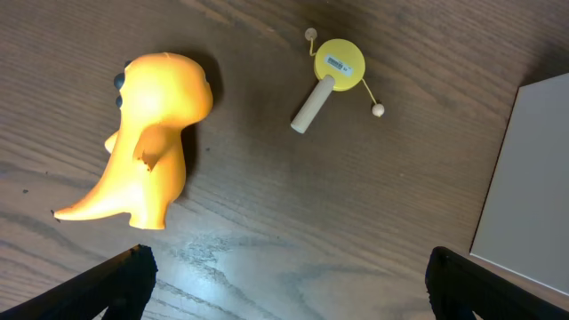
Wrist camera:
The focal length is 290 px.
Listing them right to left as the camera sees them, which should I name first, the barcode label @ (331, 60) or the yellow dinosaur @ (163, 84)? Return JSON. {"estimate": "the barcode label"}
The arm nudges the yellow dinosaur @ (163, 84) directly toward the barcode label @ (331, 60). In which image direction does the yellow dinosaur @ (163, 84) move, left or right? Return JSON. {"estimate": "right"}
